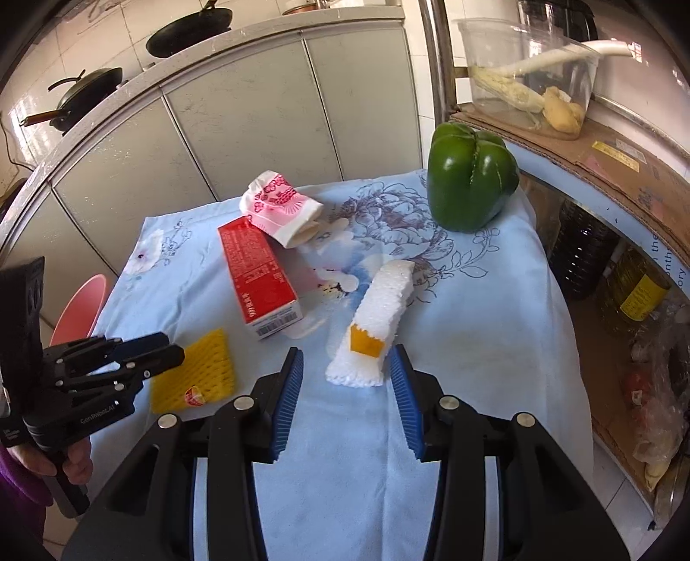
the spot at 128,192 distance from lens: 49.2 cm
the spot at 513,103 depth estimate: 28.4 cm
shallower of the spot at 266,434 and the spot at 308,404: The spot at 266,434
depth margin the spot at 271,125 over the spot at 141,143: 17.6 cm
depth reading for the spot at 291,403: 9.1 cm
direct distance the spot at 271,125–the spot at 291,403: 74.0 cm
